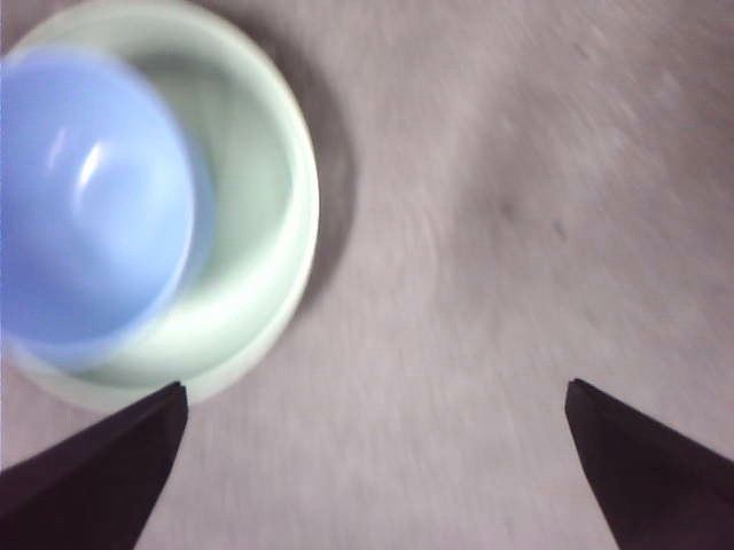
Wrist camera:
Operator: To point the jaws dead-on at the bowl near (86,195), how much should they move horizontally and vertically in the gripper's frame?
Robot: 0.152 meters to the left / 0.012 meters up
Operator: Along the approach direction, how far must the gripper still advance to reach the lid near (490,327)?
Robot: can't see any lid
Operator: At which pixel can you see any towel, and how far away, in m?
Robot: not found
